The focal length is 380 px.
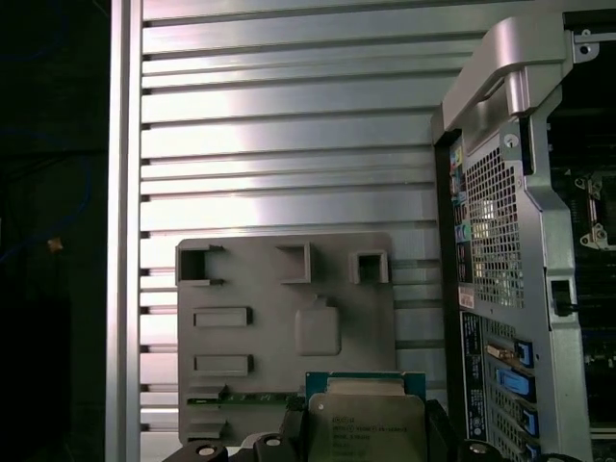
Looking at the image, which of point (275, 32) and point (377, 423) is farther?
point (275, 32)

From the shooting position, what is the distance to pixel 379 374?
0.162 metres

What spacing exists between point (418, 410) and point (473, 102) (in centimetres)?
22.8

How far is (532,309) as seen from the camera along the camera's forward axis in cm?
22.4

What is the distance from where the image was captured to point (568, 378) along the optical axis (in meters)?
0.205

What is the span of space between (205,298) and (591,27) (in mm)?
366

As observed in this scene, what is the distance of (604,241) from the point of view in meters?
0.348

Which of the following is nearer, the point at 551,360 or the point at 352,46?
the point at 551,360

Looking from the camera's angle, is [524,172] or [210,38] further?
[210,38]

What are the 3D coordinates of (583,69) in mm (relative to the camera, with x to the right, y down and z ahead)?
(173, -104, 235)

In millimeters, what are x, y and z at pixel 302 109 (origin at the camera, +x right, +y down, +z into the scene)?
(-4, -134, 401)

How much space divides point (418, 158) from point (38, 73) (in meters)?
1.464

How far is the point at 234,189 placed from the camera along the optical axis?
401 mm

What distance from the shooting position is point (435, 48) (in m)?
0.394

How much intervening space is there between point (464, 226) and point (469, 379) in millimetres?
140

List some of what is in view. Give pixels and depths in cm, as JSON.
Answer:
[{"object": "cpu", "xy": [367, 423], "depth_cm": 13.9}, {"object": "grey tray", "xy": [288, 290], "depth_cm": 38.1}]

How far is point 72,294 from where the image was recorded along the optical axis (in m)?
1.235

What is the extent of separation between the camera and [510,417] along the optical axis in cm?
30.0
